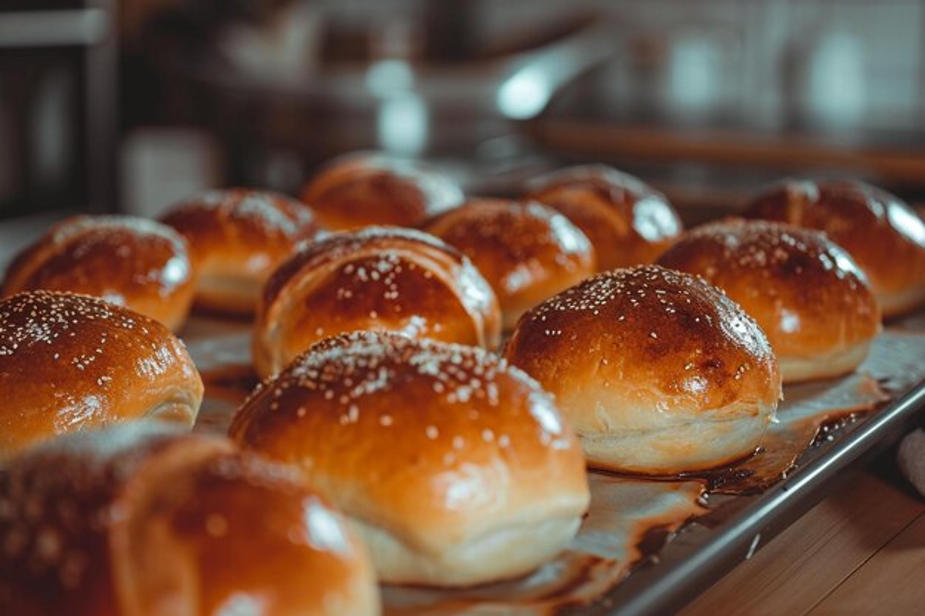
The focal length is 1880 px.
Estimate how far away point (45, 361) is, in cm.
59.6
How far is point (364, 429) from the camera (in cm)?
53.9
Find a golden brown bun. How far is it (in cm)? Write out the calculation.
Pixel: (426, 454)
Edges: (266, 383), (579, 522)
Size in the image = √((579 − 266)² + (522 − 383)²) = 342 px
Physical size ≈ 9.8 cm
Distance from the camera = focal length × physical size / size in the image = 1880 × 9.8 / 342 = 53.9 cm
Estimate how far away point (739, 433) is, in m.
0.60
